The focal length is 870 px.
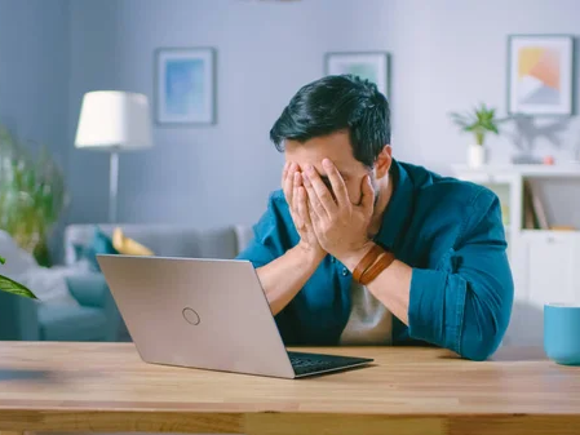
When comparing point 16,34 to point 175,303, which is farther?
point 16,34

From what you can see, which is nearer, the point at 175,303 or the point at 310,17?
the point at 175,303

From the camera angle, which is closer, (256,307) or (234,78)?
(256,307)

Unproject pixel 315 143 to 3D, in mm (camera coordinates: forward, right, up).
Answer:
(1486, 44, 126)

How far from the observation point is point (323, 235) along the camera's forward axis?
4.92 ft

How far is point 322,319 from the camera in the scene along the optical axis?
161 cm

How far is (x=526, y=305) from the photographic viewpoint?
5.17m

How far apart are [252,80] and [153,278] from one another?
4634 millimetres

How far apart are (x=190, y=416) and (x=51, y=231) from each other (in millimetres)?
4373

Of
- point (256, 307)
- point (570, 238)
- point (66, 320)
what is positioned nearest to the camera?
point (256, 307)

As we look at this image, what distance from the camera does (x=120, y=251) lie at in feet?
13.4

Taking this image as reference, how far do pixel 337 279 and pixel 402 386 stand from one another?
19.6 inches

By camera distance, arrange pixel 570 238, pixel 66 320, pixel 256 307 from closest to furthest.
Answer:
1. pixel 256 307
2. pixel 66 320
3. pixel 570 238

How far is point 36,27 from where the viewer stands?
560 centimetres

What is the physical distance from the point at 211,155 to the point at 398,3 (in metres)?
1.59

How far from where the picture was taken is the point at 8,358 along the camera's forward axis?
1380 millimetres

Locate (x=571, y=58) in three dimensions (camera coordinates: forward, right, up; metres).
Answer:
(5.42, 1.78, 1.01)

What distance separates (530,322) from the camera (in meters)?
5.14

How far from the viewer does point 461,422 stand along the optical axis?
946 millimetres

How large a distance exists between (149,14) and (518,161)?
263 centimetres

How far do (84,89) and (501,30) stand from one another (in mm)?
2805

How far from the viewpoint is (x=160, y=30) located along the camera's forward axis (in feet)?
19.2

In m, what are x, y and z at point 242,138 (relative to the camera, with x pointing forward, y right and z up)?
(5.77, -0.32, 0.52)
